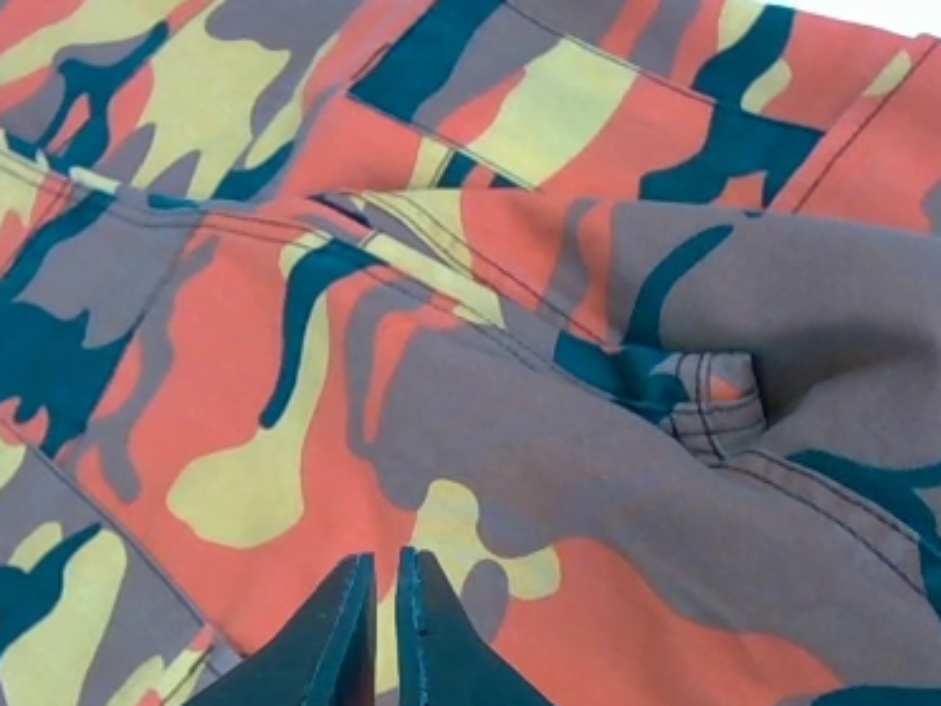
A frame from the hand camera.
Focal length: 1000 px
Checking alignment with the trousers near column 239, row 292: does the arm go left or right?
left
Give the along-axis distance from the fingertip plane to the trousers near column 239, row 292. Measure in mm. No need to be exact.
179
